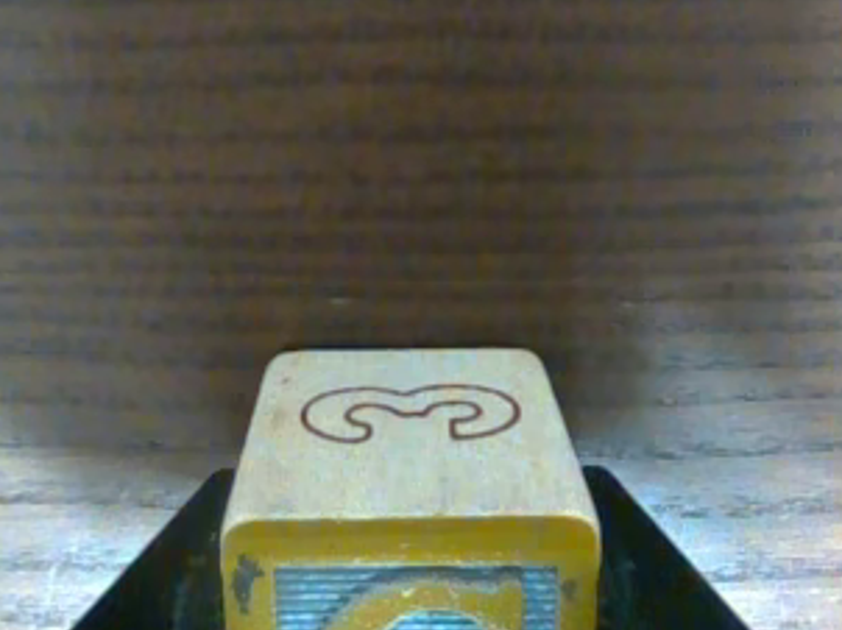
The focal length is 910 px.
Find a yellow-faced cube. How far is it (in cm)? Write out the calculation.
Pixel: (408, 536)
Opposite edges: (224, 526), (595, 526)
Size in the image = 595 − 224 = 371 px
Physical size ≈ 2.9 cm
Distance = focal length × physical size / size in the image = 910 × 2.9 / 371 = 7.1 cm
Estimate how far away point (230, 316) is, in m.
0.099
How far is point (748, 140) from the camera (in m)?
0.095
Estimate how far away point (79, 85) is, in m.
0.093
